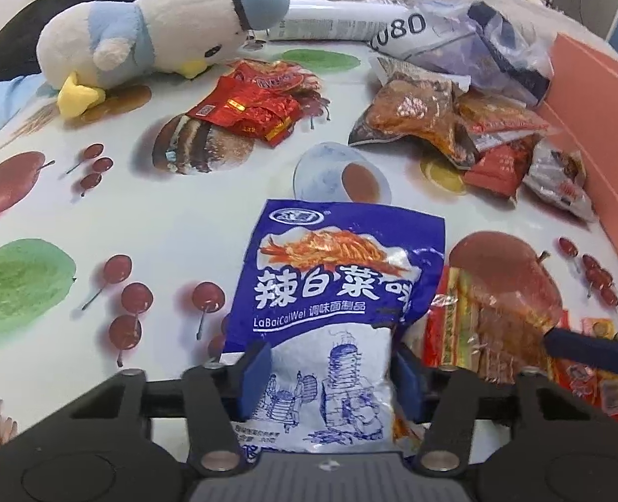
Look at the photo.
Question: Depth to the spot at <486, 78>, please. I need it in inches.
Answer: 14.1 inches

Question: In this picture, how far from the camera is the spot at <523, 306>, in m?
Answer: 0.201 metres

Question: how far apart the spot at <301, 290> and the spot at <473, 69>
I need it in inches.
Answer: 13.8 inches

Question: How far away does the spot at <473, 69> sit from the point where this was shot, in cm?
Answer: 36.0 centimetres

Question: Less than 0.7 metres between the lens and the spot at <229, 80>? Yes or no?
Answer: yes

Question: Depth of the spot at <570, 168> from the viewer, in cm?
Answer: 26.9 centimetres

